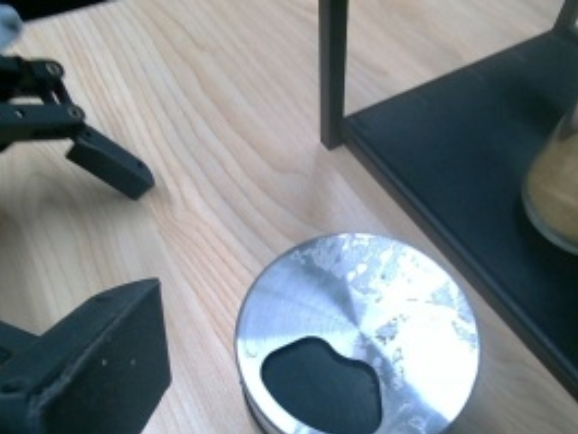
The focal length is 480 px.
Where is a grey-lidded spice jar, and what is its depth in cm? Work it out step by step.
Pixel: (358, 339)
Edge pixels: (253, 415), (469, 312)
Size in pixels = sqrt((469 - 253)^2 + (415 - 312)^2) = 239 px
Real size ≈ 5.6 cm
Distance from the camera = focal length * real size / size in pixels = 480 * 5.6 / 239 = 11.2 cm
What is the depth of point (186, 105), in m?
0.29
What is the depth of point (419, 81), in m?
0.31
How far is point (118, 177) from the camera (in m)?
0.24
